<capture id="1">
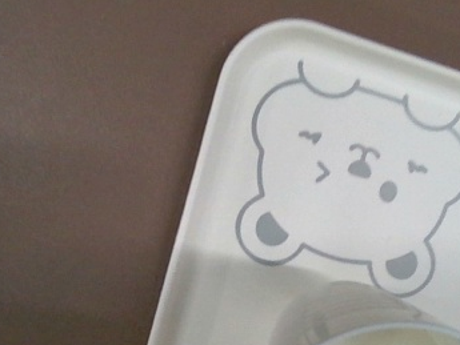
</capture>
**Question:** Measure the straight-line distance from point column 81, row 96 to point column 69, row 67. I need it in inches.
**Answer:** 0.5in

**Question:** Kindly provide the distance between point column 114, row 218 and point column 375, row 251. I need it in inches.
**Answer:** 4.6in

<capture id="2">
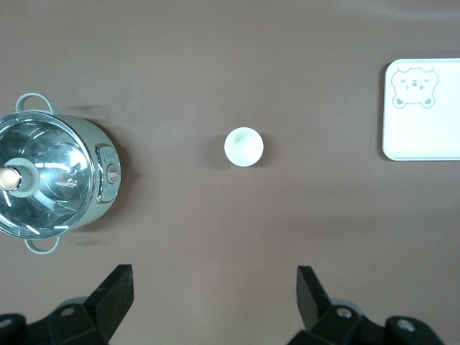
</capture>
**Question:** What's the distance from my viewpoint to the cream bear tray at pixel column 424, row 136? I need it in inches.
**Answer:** 24.3in

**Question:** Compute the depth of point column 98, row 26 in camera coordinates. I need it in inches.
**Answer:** 24.5in

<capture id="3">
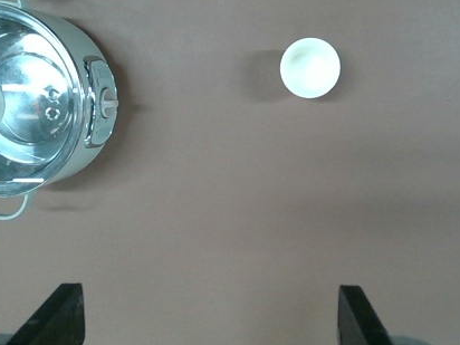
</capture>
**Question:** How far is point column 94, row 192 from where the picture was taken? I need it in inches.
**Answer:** 27.1in

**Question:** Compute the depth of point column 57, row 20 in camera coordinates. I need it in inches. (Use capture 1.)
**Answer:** 9.2in

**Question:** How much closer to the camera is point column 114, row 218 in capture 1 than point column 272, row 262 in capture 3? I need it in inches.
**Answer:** 18.3in

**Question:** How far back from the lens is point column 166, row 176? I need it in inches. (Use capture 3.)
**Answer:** 26.7in

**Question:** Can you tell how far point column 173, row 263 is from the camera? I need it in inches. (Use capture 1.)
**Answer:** 8.5in

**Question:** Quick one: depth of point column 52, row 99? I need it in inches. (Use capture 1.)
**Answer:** 9.1in

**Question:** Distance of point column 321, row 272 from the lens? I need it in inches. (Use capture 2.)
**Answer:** 25.8in

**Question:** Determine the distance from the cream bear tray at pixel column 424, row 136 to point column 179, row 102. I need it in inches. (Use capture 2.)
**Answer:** 21.9in

